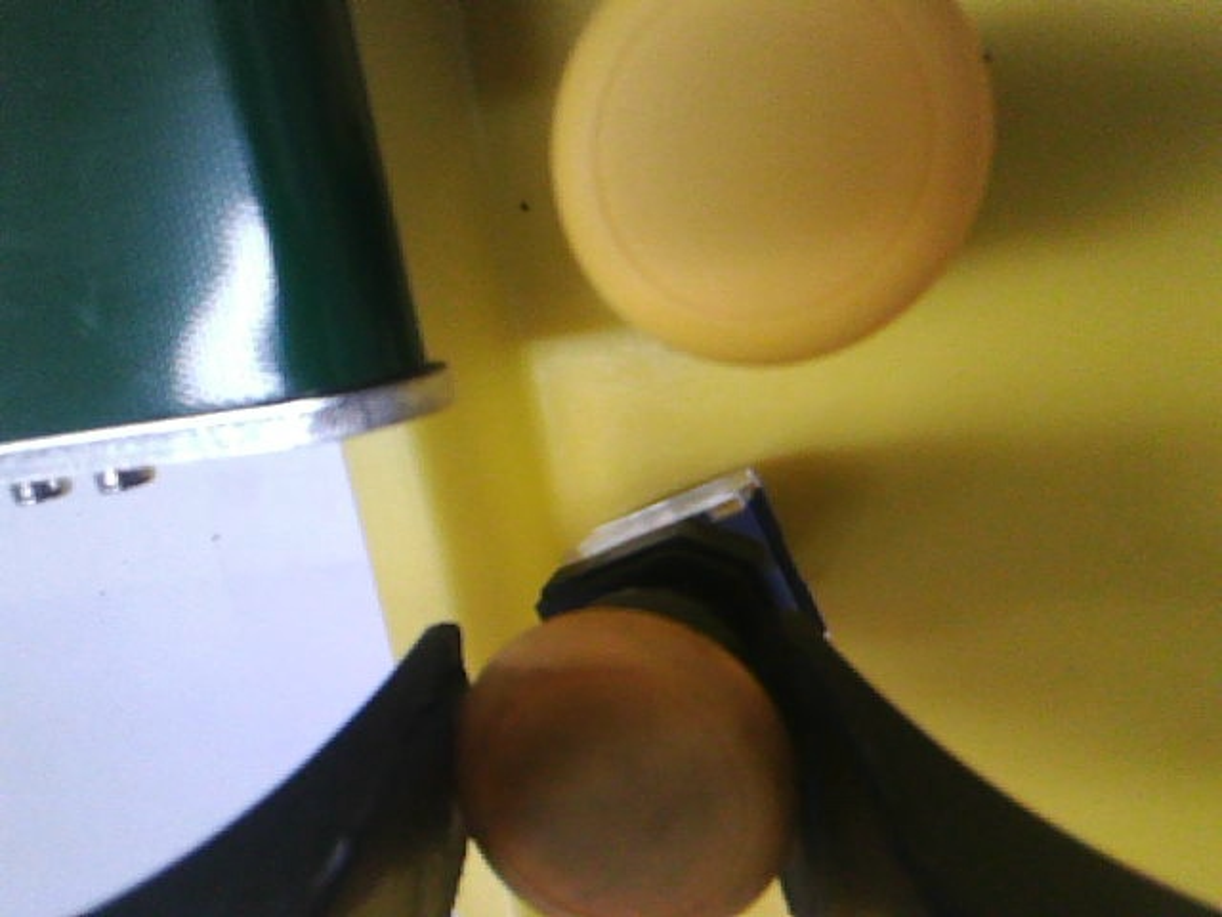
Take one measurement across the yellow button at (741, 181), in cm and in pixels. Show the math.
Real span ≈ 3.8 cm
Edges: (554, 181), (986, 181)
Span in pixels = 986 - 554 = 432 px
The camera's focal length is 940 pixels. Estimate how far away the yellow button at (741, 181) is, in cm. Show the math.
Depth = focal length · real span / span in pixels = 940 · 3.8 / 432 = 8.3 cm
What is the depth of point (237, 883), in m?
0.065
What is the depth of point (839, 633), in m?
0.171
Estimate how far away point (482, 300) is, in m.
0.162
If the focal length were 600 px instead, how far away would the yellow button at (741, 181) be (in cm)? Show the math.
Depth = focal length · real span / span in pixels = 600 · 3.8 / 432 = 5.3 cm
